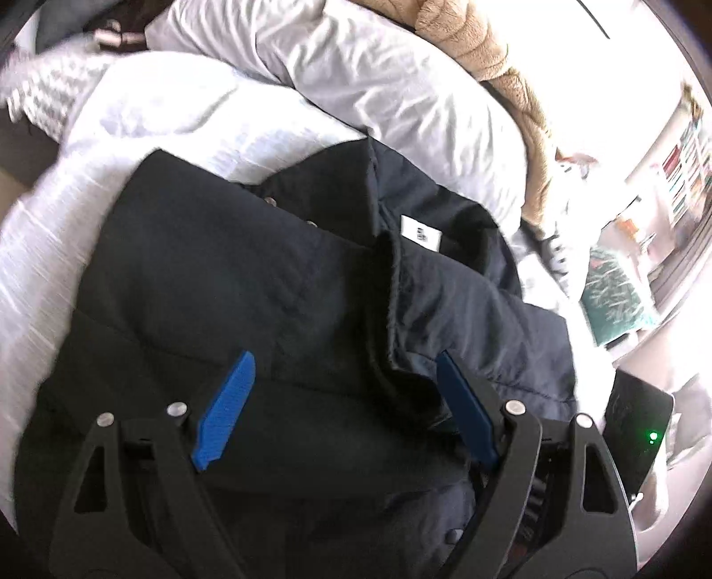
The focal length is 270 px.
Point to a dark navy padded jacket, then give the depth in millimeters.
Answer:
(276, 276), 162 millimeters

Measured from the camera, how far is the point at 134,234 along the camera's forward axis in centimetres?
12.6

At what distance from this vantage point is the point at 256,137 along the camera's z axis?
279 mm

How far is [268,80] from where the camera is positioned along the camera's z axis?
346 millimetres

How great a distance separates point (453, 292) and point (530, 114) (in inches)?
18.12

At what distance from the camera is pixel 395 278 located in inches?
6.80

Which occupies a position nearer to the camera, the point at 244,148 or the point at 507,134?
the point at 244,148

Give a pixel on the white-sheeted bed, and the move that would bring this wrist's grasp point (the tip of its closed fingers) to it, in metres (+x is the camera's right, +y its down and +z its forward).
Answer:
(187, 116), offset (-0.196, -0.241, 0.117)

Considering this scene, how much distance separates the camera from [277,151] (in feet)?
0.948

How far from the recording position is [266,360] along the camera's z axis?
0.464 ft

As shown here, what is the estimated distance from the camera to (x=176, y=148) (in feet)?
0.746

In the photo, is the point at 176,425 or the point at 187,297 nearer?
the point at 176,425

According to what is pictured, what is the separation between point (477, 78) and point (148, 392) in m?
0.594

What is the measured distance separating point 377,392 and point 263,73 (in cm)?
47.1

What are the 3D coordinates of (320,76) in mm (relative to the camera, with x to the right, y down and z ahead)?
(-42, -318, 331)

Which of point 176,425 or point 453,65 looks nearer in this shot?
point 176,425

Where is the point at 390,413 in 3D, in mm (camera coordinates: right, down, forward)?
(26, 77, 152)

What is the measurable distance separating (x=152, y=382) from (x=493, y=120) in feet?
1.758

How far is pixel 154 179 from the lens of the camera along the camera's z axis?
145mm
